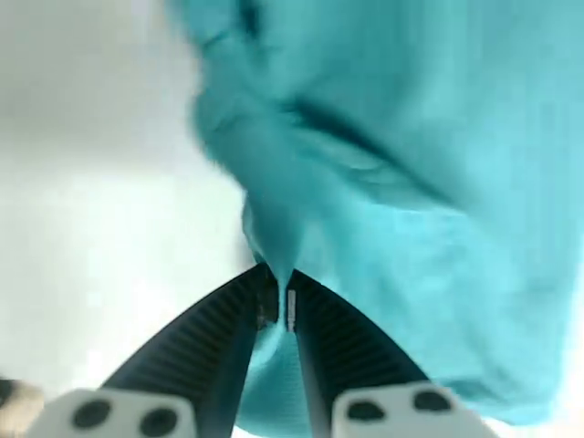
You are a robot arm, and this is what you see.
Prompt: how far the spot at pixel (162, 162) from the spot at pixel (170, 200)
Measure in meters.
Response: 0.014

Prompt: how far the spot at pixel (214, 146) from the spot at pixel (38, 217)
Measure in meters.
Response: 0.072

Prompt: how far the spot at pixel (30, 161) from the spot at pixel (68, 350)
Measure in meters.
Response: 0.083

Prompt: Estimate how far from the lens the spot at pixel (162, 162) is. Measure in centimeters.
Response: 14.8

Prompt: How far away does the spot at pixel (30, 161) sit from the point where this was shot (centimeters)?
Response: 14.4

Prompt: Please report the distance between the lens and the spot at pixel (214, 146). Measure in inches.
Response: 5.6

